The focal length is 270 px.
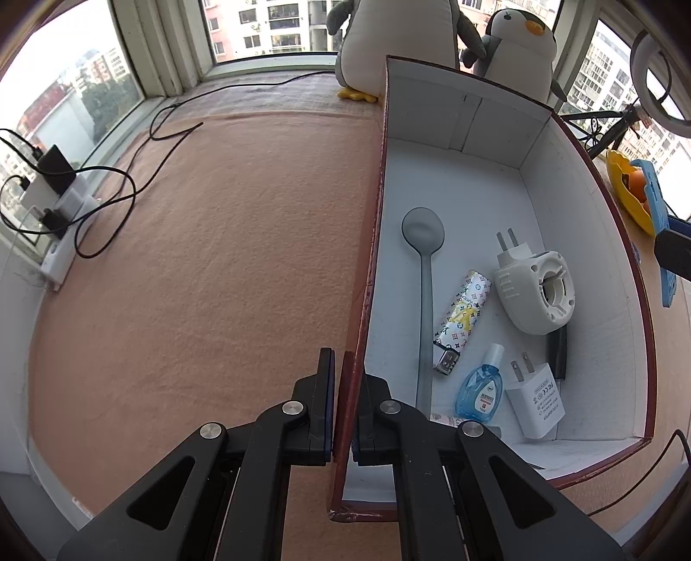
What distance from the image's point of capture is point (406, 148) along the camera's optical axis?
0.259m

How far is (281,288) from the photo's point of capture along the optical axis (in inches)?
7.65

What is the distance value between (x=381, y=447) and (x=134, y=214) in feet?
1.060

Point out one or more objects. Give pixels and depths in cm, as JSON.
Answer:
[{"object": "grey spoon", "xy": [423, 275], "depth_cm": 19.7}, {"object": "blue dropper bottle", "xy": [480, 390], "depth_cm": 14.7}, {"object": "patterned lighter", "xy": [462, 319], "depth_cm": 17.3}, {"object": "white charger", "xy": [536, 403], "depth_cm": 13.5}]

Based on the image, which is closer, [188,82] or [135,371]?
[135,371]

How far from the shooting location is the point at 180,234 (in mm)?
215

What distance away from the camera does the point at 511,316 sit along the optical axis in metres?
0.169

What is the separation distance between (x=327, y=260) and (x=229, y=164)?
0.554 ft

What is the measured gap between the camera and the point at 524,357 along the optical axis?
170mm

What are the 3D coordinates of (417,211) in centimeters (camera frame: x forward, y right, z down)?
(21.7, 6.7, -6.6)

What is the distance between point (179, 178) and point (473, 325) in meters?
0.328

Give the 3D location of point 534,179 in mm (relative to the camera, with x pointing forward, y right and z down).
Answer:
(228, 224, -125)

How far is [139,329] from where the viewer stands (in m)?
0.178

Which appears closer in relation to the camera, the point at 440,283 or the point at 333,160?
the point at 440,283

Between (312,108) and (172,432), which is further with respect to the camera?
(312,108)

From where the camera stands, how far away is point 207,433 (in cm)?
6.4

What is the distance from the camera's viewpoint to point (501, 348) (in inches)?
6.32

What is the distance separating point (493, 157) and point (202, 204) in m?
0.332
